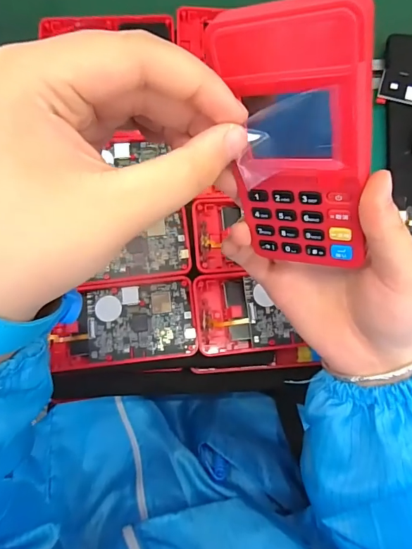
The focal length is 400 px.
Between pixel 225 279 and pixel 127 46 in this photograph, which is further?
pixel 225 279

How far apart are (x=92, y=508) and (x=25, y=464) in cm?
10.2

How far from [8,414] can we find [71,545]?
0.26m

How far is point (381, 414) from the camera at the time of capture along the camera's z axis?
0.23 metres

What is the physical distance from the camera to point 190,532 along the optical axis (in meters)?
0.29

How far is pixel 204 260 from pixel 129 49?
197 millimetres

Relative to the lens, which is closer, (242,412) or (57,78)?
(57,78)

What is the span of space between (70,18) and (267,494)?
0.48 metres

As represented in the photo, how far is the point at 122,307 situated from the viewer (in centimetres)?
31.0

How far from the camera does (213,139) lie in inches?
5.73

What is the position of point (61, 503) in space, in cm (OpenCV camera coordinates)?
(-14.0, 22.2, 39.4)

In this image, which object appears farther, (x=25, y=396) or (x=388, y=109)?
(x=388, y=109)

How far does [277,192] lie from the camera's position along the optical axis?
0.19 metres

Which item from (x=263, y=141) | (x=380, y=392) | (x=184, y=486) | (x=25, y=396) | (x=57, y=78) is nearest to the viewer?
(x=57, y=78)

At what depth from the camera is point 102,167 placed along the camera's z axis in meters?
0.14

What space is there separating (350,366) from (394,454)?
5.0 cm

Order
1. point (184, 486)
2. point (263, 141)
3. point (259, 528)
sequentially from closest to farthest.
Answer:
1. point (263, 141)
2. point (259, 528)
3. point (184, 486)

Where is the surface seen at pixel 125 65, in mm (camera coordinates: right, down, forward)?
(-26, -67, 128)

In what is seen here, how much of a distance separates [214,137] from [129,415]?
0.37 m

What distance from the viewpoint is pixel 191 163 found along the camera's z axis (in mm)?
140

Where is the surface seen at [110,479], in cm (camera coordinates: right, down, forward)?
(-9.7, 20.9, 41.3)

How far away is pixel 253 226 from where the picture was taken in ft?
0.69

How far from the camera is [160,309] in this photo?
0.31 metres
